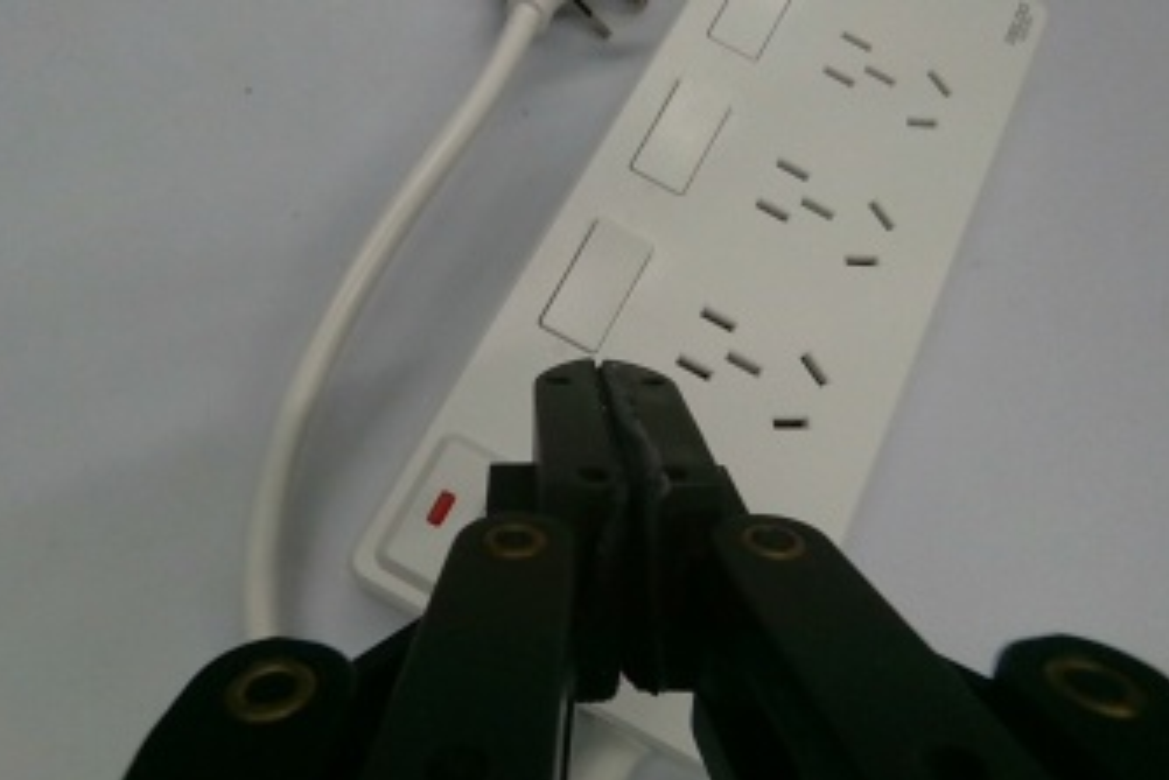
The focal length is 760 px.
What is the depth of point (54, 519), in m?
0.159
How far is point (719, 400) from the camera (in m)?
0.160
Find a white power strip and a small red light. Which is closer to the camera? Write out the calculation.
White power strip: pixel (740, 264), depth ≈ 16.9 cm
Small red light: pixel (446, 498), depth ≈ 14.5 cm
Depths: 14.5 < 16.9
Closer: small red light
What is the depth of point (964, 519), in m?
0.185
